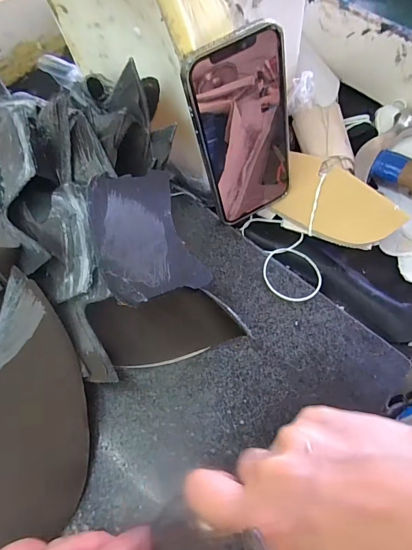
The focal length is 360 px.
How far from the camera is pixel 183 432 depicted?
0.258m

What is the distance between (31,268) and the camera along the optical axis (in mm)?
255

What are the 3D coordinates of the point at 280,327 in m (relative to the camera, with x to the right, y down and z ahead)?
(0.061, 0.043, 0.295)

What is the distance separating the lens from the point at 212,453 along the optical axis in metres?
0.252

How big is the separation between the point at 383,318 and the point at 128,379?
8.50 inches

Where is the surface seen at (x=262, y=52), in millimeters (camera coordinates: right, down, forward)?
(37, -148, 247)

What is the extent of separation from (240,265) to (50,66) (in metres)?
0.267

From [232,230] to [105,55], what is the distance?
18.9 cm

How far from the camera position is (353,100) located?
0.440 m

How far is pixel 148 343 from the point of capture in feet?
0.928

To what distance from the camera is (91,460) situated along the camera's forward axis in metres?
0.249

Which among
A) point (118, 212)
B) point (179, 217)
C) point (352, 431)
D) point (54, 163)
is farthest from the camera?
point (179, 217)

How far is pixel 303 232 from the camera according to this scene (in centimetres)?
34.2

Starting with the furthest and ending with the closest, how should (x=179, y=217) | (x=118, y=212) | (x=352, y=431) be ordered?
(x=179, y=217) → (x=118, y=212) → (x=352, y=431)

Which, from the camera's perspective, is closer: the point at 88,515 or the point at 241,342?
the point at 88,515

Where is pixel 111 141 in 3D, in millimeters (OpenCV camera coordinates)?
(-70, -99, 272)

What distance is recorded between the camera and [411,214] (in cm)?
35.3

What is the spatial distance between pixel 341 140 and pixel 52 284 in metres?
0.296

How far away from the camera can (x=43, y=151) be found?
0.273 metres

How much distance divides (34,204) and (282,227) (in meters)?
0.218

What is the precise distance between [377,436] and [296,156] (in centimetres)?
26.0

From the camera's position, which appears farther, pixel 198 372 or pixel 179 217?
pixel 179 217

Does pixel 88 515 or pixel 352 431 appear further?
pixel 88 515
